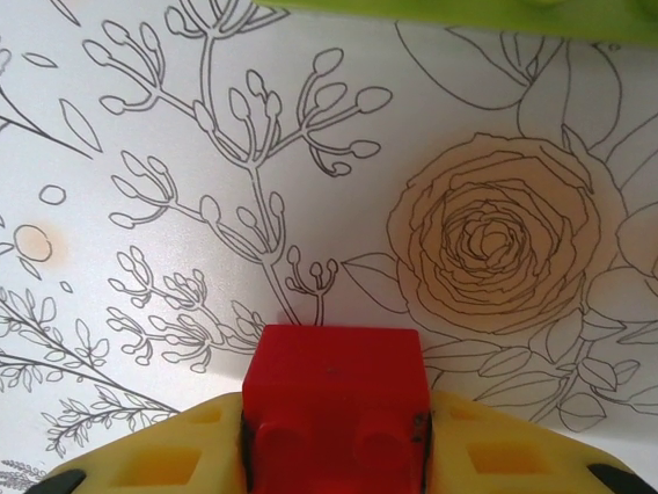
front-most of the point at 48,471, the point at 249,306: The point at 249,306
the small brick located at 337,412 distance from viewpoint: 77 mm
sensor-to-point at 37,88 distance: 86 mm
dist the point at 85,43 to the small brick located at 337,412: 79 mm
